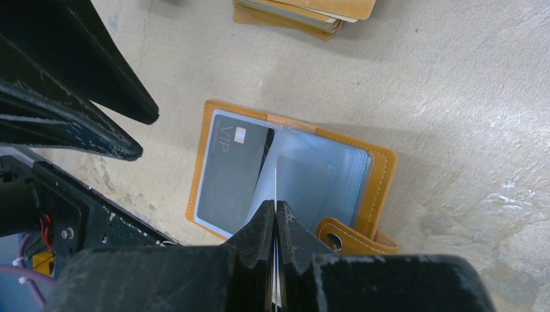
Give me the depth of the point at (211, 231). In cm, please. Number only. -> 22.8
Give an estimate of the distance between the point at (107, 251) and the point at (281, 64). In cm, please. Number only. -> 18.2
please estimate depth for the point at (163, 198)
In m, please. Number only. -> 0.261
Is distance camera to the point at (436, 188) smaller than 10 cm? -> No.
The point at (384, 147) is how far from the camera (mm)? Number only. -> 170
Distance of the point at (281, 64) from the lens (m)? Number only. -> 0.197
